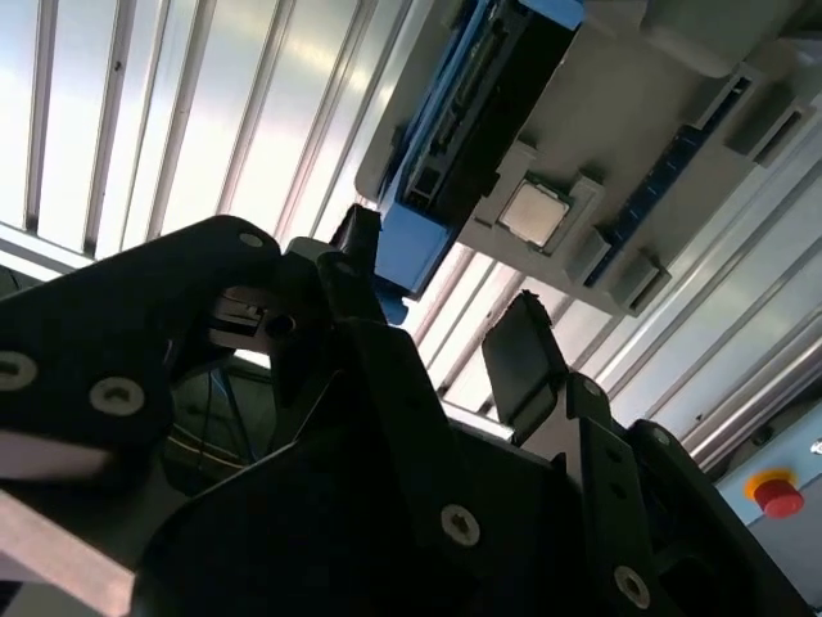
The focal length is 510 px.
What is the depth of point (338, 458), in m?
0.07
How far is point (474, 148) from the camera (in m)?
0.16
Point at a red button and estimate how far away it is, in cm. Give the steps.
Location: (777, 498)
Endpoints: (763, 509), (793, 488)
Size in the image = √((793 - 763)² + (509 - 488)²) = 37 px
Physical size ≈ 2.6 cm
Distance from the camera = focal length · physical size / size in the image = 510 · 2.6 / 37 = 35.8 cm
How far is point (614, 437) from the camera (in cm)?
9.8
